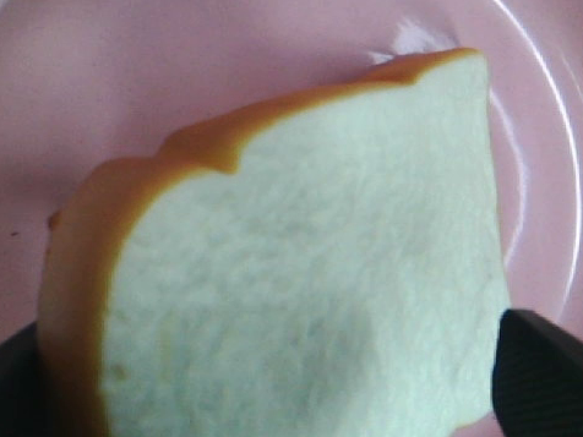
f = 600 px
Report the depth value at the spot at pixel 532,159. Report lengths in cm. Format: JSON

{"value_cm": 19.1}

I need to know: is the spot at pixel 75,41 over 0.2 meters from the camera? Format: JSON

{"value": false}

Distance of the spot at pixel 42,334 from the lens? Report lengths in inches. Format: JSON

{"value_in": 4.0}

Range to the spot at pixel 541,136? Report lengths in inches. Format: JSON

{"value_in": 7.4}

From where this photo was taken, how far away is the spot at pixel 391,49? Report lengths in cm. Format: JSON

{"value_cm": 17.8}

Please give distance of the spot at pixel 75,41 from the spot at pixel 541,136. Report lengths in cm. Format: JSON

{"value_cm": 13.9}

